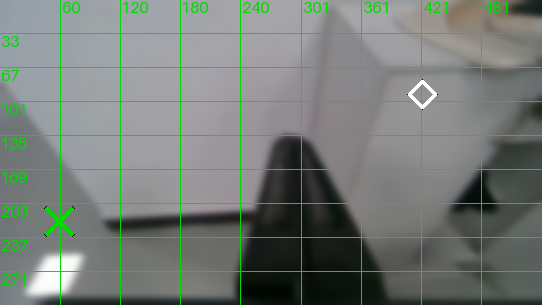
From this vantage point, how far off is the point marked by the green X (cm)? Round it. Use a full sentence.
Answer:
From the viewpoint of this photo, the point marked by the green X is 102 cm away.
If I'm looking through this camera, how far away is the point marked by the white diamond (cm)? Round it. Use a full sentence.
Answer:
From where the picture was taken, the point marked by the white diamond is about 36 cm away.
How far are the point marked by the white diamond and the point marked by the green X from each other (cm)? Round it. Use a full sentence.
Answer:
Measured in 3D, the distance from the point marked by the white diamond to the point marked by the green X is 123 cm.
